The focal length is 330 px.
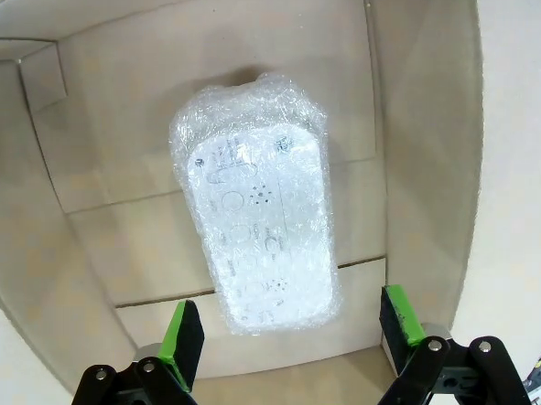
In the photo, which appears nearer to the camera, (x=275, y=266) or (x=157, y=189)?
(x=275, y=266)

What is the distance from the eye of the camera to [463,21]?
0.347 feet

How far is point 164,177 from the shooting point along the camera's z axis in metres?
0.224

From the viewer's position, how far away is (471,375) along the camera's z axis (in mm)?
80

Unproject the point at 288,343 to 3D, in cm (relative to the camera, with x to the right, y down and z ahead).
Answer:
(1.8, 13.9, 30.7)

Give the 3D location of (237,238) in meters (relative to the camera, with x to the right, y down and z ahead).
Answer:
(-0.019, 0.020, 0.186)

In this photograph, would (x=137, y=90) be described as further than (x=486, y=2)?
Yes

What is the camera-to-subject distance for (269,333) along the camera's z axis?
298 mm

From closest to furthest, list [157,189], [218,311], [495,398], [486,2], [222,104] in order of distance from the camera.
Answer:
1. [495,398]
2. [486,2]
3. [222,104]
4. [157,189]
5. [218,311]

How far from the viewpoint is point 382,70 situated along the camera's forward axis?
195 millimetres

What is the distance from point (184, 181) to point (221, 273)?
0.062 metres

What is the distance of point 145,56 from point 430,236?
0.690 feet

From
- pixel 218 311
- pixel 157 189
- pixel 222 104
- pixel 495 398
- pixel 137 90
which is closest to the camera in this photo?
pixel 495 398

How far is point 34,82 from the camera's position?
18.0cm

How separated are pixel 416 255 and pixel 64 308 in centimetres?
25.3

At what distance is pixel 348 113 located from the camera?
8.40 inches

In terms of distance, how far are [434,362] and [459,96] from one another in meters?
0.112

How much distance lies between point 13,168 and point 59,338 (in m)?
0.118

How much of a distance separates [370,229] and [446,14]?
17.5cm

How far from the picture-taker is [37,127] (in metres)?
0.194

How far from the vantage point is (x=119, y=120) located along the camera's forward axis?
0.202m

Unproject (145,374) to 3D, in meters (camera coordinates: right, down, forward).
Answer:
(-0.038, 0.052, 0.085)

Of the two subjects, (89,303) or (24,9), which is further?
(89,303)
